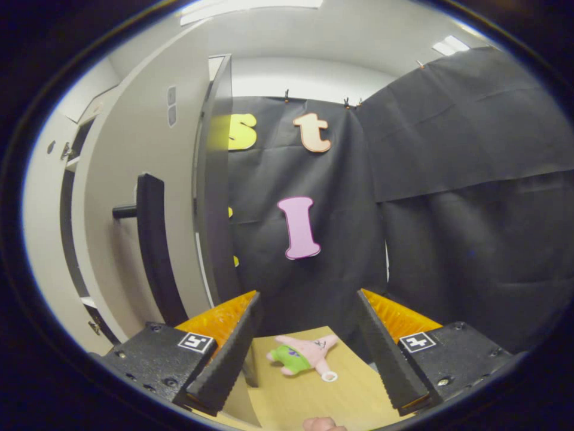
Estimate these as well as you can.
Operator: What distance is point column 212, row 160 from the camera at, in cm? Leave out the unit.
Robot: 38.4
Operator: What's the camera depth reading for point column 429, row 166, in cm? Leave out the unit.
Robot: 60.0
Operator: What depth would a depth sensor at the camera report for point column 425, row 205, in cm? Leave out the unit.
Robot: 65.0
Operator: Depth check: which is nearer the camera, point column 323, row 182 or point column 418, row 126?
Robot: point column 418, row 126
Operator: Estimate how far point column 280, row 212 lies from point column 212, row 160 in the physical scene. (in cm) Leave out the unit.
Robot: 53.6
